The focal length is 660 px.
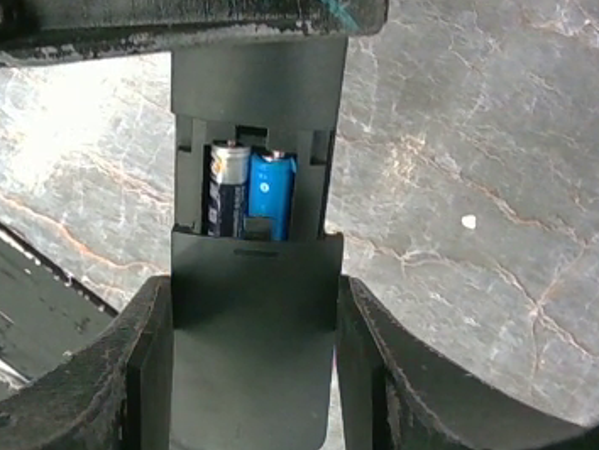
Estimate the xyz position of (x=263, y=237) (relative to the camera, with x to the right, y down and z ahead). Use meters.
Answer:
(-0.008, 0.003, 0.149)

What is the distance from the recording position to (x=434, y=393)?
0.085 metres

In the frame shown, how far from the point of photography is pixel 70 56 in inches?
4.82

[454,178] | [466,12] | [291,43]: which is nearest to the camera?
[291,43]

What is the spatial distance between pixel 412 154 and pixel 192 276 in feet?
0.619

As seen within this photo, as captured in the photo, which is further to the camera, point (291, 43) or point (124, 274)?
point (124, 274)

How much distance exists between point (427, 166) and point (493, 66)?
0.053 metres

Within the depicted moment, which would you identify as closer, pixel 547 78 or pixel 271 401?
pixel 271 401

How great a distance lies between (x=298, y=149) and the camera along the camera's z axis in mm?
150

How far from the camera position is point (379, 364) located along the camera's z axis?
95 millimetres

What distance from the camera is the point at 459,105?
0.994 feet

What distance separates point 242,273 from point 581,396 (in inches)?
10.33

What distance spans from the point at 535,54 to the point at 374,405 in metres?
0.245

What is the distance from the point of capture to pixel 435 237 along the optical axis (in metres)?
0.321

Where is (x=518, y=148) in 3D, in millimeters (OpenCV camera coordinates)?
(100, -35, 307)

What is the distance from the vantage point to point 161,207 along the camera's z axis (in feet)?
1.062

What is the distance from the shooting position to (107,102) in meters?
0.310

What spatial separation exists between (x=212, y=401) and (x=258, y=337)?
0.063 ft

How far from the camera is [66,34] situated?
12.5 cm

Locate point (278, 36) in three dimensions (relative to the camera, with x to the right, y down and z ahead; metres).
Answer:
(-0.004, -0.037, 0.128)

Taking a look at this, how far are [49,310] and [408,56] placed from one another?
0.723 feet

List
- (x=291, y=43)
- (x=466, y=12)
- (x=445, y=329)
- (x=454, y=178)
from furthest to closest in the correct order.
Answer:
(x=445, y=329) → (x=454, y=178) → (x=466, y=12) → (x=291, y=43)

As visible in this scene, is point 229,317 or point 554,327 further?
point 554,327
